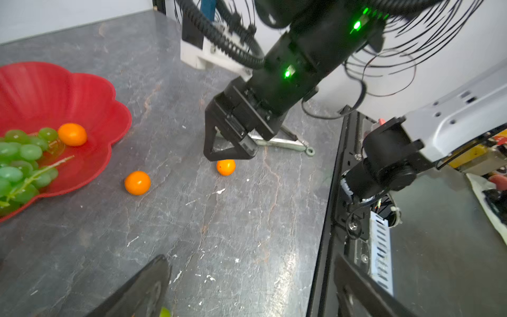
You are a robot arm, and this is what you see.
Question: What planar nudge makes the fingers point straight at the orange near [73, 136]?
Answer: 10.2 in to the left; 0.0 in up

Question: What planar nudge makes the fingers point straight at the red flower-shaped fruit bowl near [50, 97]?
Answer: 13.0 in to the left; 1.7 in up

Question: how far in front of the tool tip is the orange near [73, 136], along the approach
Answer: 7.4 in

